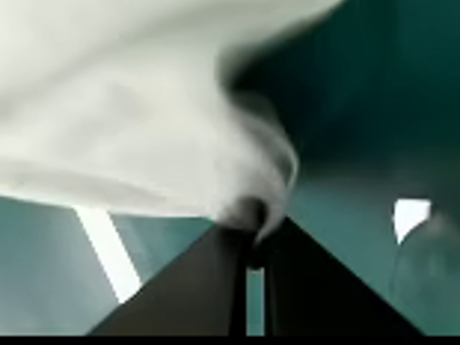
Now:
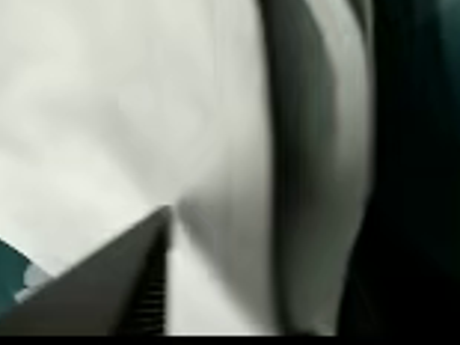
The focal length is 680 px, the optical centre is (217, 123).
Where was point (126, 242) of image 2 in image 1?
on the gripper
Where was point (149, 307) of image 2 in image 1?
on the gripper
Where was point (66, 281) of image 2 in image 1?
on the gripper
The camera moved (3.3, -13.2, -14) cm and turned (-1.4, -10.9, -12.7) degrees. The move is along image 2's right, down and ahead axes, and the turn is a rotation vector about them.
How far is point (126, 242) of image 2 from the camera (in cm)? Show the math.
Same point in image 1: it moves with the camera, so can't triangulate
Depth by eye ≈ 14.4 cm
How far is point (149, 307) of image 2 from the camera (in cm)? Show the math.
Same point in image 1: it moves with the camera, so can't triangulate
Depth by eye ≈ 14.8 cm
